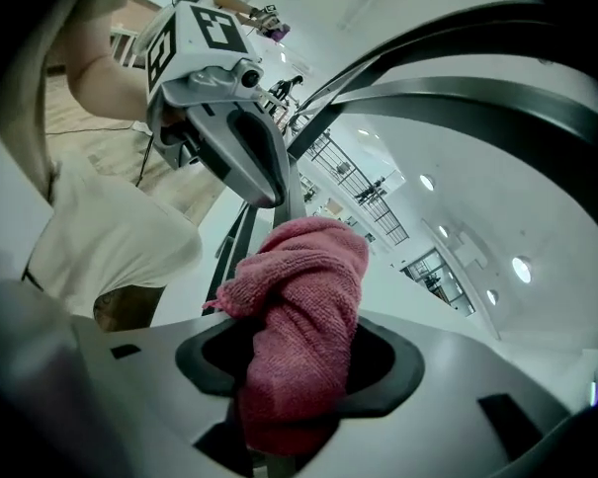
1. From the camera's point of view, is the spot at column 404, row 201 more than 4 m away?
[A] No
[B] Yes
[B] Yes
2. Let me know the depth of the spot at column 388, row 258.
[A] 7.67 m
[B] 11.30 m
[A] 7.67 m
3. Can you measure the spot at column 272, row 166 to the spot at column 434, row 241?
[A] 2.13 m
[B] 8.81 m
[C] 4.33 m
[B] 8.81 m
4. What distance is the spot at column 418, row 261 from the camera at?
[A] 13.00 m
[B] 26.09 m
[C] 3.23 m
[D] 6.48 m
[D] 6.48 m
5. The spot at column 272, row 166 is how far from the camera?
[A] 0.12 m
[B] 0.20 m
[A] 0.12 m
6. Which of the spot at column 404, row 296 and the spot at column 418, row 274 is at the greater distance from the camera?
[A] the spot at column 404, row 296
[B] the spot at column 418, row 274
[B] the spot at column 418, row 274
